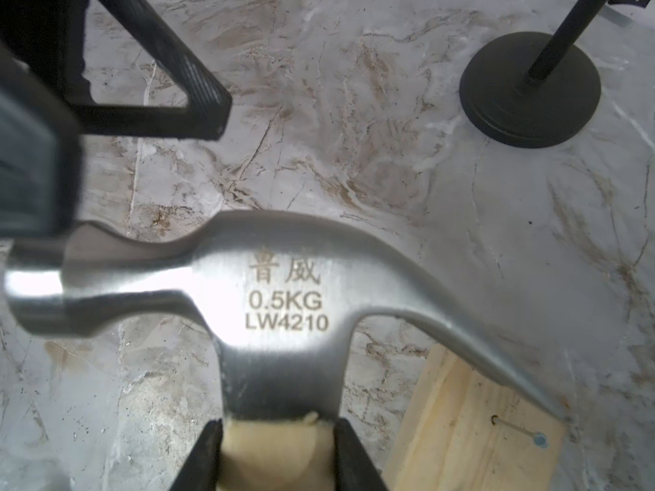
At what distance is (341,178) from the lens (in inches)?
12.68

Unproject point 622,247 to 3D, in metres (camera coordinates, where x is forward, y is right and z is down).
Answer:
(0.306, 0.236, 0.003)

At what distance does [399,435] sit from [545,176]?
0.247 metres

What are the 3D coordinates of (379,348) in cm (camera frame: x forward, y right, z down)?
(27.6, 4.1, 8.0)

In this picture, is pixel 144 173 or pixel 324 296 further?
pixel 144 173

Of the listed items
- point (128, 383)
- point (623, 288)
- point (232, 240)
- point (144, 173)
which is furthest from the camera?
point (144, 173)

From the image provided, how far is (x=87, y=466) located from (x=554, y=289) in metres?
0.410

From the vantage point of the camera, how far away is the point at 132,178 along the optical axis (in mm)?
320

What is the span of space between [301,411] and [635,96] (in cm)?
42.9

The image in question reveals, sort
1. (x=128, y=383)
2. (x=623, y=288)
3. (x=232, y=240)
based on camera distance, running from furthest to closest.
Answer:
(x=623, y=288) → (x=128, y=383) → (x=232, y=240)

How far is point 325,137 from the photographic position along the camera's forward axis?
13.23 inches

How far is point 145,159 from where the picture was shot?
0.327 meters

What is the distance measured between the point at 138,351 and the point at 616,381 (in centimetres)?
38.2

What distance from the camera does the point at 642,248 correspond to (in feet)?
1.003

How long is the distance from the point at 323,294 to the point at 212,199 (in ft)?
0.887

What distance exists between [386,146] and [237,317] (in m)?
0.293

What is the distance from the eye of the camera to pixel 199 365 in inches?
10.50

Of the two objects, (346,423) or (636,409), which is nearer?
(346,423)

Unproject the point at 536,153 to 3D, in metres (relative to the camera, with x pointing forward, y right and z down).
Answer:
(0.332, 0.186, -0.077)

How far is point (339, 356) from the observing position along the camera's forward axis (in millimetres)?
77

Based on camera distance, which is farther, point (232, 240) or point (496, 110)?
point (496, 110)

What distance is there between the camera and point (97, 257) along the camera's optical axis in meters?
0.066

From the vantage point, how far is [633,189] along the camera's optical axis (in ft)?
1.056
